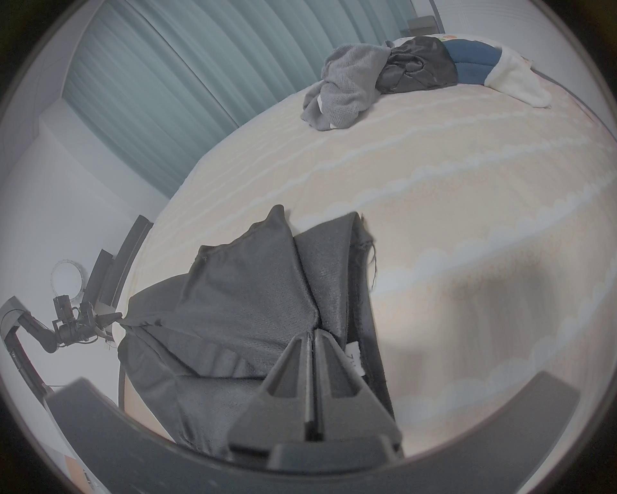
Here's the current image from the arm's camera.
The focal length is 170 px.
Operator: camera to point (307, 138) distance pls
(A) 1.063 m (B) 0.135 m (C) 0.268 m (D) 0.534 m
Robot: (C)
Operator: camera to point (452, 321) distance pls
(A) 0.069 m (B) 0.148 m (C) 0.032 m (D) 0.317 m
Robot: (A)
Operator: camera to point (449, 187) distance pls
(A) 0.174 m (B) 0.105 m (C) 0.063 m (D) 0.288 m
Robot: (B)
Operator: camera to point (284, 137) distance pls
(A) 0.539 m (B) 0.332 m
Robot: (B)
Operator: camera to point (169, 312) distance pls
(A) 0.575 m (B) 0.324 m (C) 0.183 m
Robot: (C)
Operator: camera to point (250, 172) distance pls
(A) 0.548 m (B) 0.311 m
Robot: (B)
